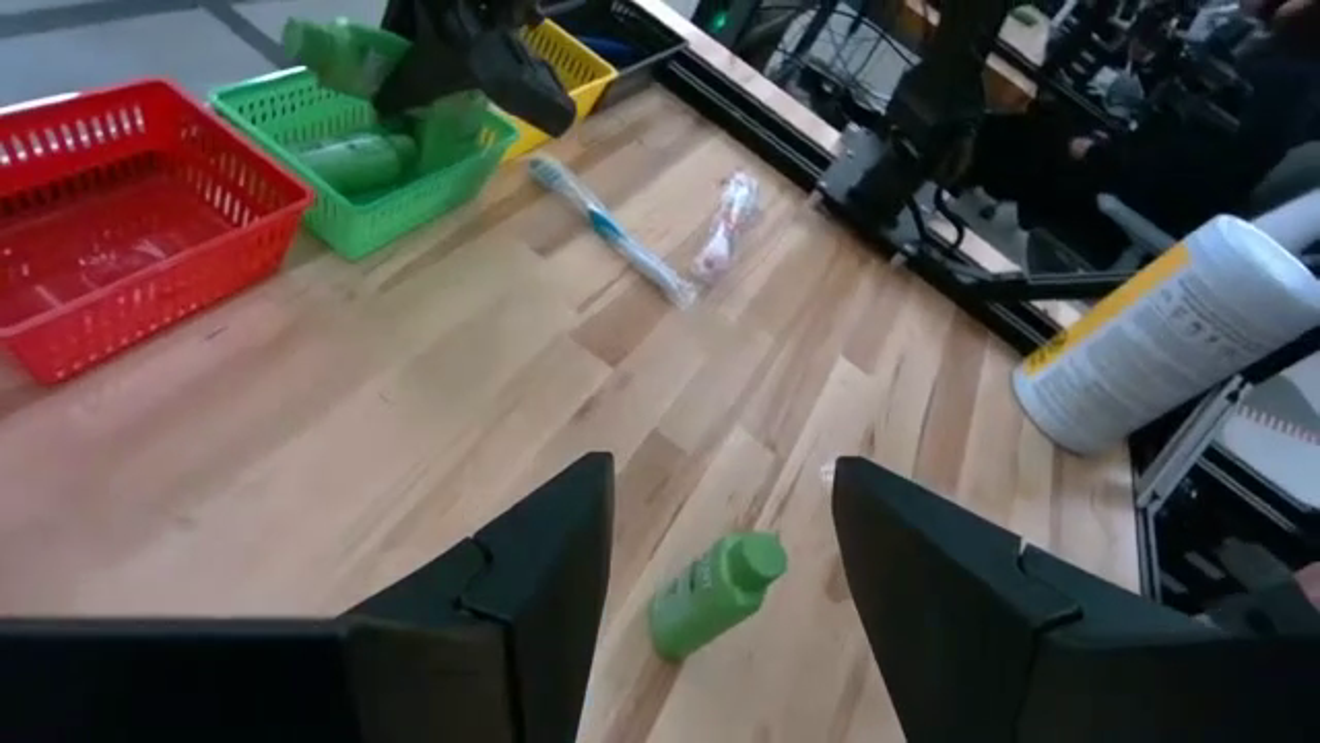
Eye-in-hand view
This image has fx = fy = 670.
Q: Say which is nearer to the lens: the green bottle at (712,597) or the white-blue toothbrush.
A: green bottle
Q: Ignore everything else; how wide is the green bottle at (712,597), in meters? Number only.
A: 0.034
